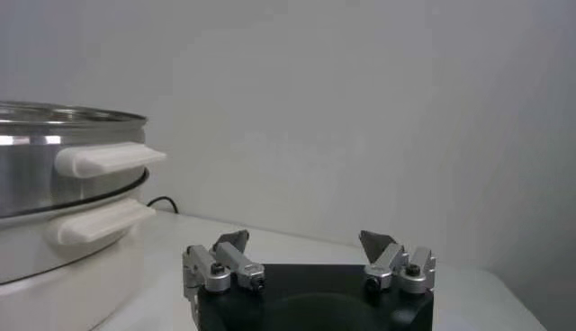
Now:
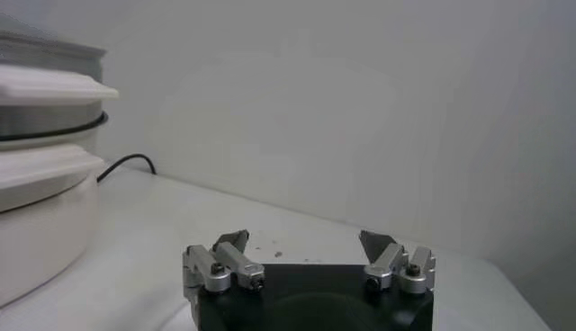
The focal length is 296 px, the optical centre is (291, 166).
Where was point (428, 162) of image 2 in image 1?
[423, 184]
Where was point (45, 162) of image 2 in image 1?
[115, 216]
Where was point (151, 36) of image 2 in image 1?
[170, 92]
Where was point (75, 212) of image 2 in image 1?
[127, 254]
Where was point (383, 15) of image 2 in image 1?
[370, 63]
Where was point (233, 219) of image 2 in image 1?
[253, 249]
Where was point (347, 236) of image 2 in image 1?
[357, 257]
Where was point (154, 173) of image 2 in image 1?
[177, 212]
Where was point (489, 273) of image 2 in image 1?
[489, 282]
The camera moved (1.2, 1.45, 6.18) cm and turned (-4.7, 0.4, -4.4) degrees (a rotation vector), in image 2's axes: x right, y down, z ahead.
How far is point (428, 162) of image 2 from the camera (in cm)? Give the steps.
Match in image 1: (423, 184)
Lens distortion: small
Corrected for the turn = (423, 184) rotated by (4.7, -0.4, 4.4) degrees = (419, 170)
Shift in x = 419 − 428 = -9 px, too small to triangulate
Depth by eye ≈ 47.1 cm
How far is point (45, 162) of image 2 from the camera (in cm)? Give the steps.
Match in image 1: (115, 216)
Lens distortion: small
Corrected for the turn = (115, 216) rotated by (4.7, -0.4, 4.4) degrees = (111, 178)
Shift in x = 111 − 45 = 66 px
Pixels from centre = 111 − 291 = -180 px
Depth = (focal length × move right − pixels from centre × move ahead) ÷ shift = (296 × 1.2 − (-180) × 6.18) ÷ 66 = (355.2 − (-1112.4)) ÷ 66 = 1467.6 ÷ 66 = 22.2 cm
